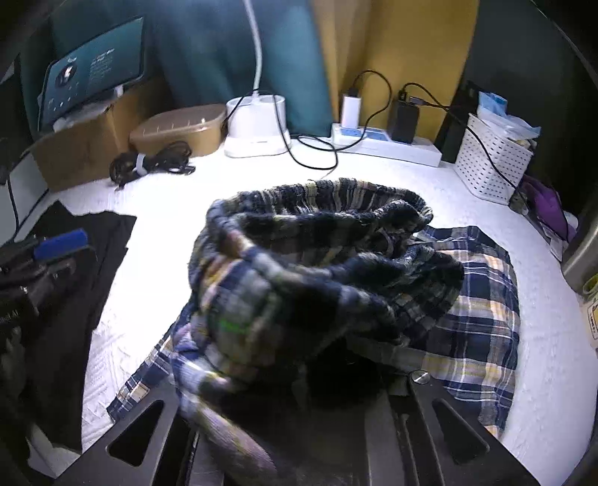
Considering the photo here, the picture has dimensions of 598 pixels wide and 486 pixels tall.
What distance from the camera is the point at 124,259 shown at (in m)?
0.191

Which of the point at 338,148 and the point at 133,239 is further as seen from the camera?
the point at 338,148

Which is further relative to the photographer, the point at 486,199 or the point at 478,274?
the point at 486,199

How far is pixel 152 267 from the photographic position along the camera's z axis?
0.189 metres

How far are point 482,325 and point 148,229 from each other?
314 mm

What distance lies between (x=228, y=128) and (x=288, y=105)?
0.102 m

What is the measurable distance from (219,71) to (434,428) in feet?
1.477

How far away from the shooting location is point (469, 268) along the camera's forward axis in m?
0.132

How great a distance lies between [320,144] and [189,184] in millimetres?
210

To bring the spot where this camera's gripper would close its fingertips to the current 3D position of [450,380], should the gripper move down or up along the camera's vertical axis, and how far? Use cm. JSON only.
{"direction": "down", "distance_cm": 3.5}

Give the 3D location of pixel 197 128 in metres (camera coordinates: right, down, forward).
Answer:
(-0.143, -0.182, 0.271)

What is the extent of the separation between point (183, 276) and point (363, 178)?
242 mm

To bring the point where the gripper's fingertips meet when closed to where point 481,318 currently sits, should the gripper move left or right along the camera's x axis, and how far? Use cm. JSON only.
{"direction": "right", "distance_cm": 11.8}

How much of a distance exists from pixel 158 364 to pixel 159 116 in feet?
1.337

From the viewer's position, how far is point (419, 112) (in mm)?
265

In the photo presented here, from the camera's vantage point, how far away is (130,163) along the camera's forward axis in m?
0.268

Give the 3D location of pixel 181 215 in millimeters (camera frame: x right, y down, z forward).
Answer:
(-130, -45, 231)

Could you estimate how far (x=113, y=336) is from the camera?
0.467 feet

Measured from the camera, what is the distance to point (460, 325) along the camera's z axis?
0.112 meters

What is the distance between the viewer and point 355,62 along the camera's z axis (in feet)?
0.852

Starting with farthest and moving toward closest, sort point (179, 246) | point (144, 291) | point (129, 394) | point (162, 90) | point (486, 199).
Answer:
point (162, 90)
point (486, 199)
point (179, 246)
point (144, 291)
point (129, 394)

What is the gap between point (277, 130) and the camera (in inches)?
12.87

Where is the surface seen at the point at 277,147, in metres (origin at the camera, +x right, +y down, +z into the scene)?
(-0.030, -0.159, 0.311)

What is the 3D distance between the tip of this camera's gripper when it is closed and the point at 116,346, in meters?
0.159

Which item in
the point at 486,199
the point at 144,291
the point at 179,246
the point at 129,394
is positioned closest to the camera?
the point at 129,394

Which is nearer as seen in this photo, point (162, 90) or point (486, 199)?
point (486, 199)

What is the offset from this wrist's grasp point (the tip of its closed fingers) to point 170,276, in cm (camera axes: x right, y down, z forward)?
(-11.5, -1.8, 5.5)
